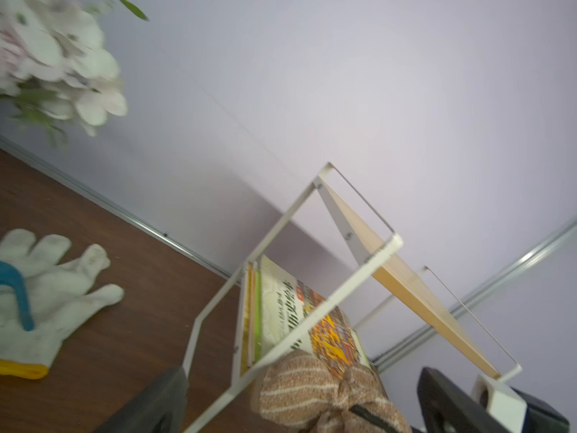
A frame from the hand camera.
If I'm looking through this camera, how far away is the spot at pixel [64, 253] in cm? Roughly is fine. 38 centimeters.
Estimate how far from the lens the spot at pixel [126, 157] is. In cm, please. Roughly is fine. 52 centimeters.
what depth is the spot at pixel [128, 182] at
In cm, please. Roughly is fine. 54 centimeters.
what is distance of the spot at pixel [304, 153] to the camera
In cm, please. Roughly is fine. 55 centimeters.
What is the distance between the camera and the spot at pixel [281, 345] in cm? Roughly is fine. 23 centimeters.
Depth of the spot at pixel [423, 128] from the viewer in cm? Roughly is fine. 55 centimeters.
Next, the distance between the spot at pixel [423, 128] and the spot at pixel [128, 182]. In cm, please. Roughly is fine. 66 centimeters.
